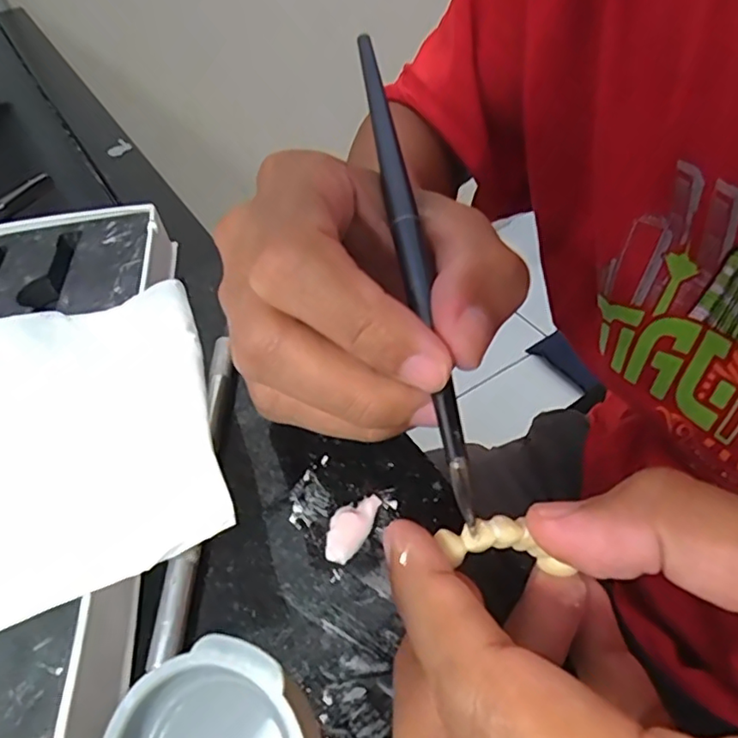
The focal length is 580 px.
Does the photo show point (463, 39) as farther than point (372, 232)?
Yes

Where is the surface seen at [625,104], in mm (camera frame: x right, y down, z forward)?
(112, -116, 253)

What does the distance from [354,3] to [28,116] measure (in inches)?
25.15

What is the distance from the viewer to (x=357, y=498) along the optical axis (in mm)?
177

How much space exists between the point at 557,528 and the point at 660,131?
20.0cm

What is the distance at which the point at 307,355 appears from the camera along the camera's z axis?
0.440 feet

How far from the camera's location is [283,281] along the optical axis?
12.4cm

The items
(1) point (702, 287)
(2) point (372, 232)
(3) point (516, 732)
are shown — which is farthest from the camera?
(1) point (702, 287)

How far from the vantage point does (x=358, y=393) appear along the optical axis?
0.445ft

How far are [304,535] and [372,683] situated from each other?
45 mm

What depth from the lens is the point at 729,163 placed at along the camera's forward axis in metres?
0.22

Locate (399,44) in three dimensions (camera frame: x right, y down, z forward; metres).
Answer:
(0.056, -0.602, 1.069)

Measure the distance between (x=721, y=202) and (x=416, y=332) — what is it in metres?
0.17

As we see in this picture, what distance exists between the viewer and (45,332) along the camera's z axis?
0.18m

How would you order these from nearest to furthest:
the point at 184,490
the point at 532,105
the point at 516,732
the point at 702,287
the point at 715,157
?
1. the point at 516,732
2. the point at 184,490
3. the point at 715,157
4. the point at 702,287
5. the point at 532,105

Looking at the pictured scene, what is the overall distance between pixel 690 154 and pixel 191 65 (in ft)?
3.31

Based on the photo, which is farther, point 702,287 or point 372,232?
point 702,287

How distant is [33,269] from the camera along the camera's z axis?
234 millimetres

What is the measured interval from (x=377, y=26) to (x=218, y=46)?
11.67 inches

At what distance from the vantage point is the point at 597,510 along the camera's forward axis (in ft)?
0.38

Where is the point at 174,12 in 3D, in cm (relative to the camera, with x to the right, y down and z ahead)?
(-33.4, -61.2, 99.0)

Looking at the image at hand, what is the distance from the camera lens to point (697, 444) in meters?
0.28

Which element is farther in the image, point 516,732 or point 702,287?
point 702,287
